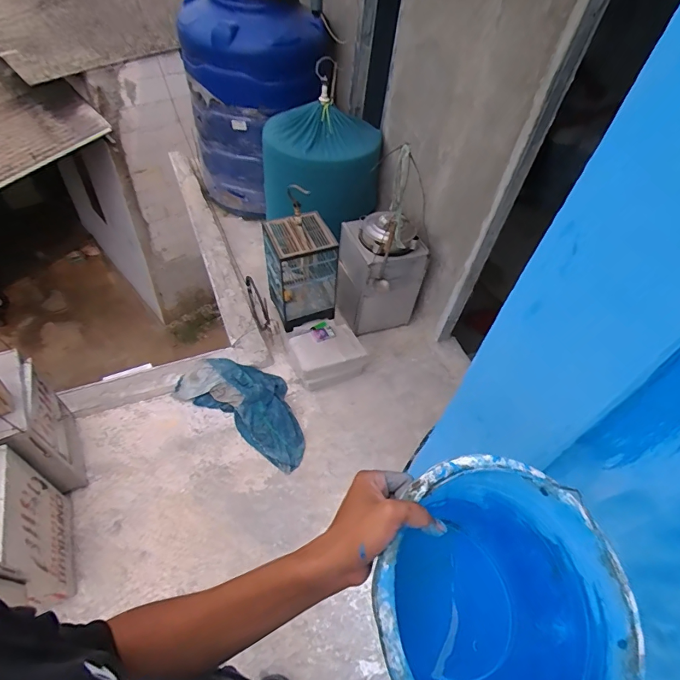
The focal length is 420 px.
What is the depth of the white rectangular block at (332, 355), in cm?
188.7
